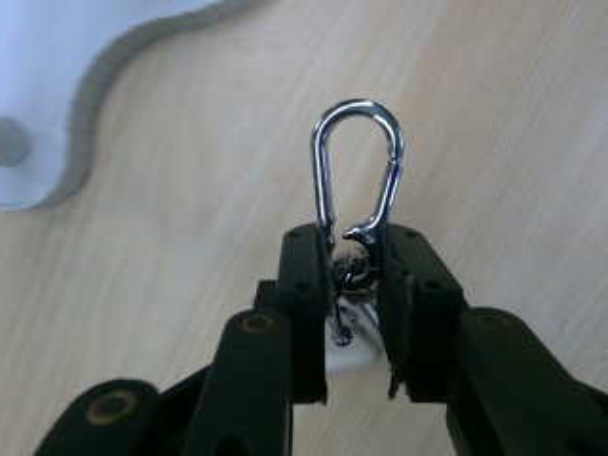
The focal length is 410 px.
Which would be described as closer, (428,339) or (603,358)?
(428,339)

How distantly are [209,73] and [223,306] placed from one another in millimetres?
102

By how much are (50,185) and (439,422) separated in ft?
0.653

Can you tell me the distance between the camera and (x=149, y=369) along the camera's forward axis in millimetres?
196

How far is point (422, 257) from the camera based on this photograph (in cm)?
8.7

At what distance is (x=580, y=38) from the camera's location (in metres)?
0.159

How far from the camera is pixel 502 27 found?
0.529ft

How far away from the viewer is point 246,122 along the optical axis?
17.6 centimetres

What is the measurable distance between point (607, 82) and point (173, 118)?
0.586ft

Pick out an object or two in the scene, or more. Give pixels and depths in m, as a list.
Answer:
- chrome carabiner (358,171): 0.174 m

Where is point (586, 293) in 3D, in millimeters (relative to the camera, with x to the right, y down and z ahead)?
(121, 28, 172)

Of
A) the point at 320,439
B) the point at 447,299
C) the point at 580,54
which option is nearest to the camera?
the point at 447,299

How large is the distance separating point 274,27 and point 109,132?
0.277 ft

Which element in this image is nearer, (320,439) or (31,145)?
(31,145)

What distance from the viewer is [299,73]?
0.561 feet

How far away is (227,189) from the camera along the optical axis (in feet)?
0.593

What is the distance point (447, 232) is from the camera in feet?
0.572

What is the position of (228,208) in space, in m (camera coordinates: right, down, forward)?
(-0.033, -0.009, 0.182)
